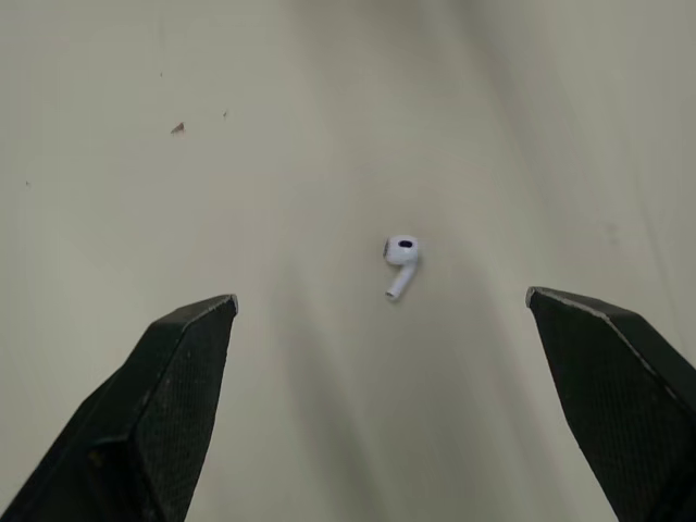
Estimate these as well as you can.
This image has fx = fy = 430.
Prompt: If you measured from the camera, would the loose earbud at x=400, y=261 or the point at x=543, y=319 be closer?
Response: The point at x=543, y=319

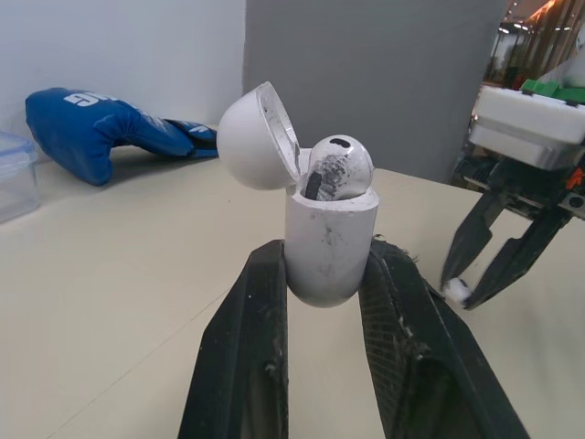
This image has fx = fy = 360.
Prompt: If you measured from the camera, would the earbud case at x=331, y=242 or the point at x=59, y=424 be closer?
Response: The earbud case at x=331, y=242

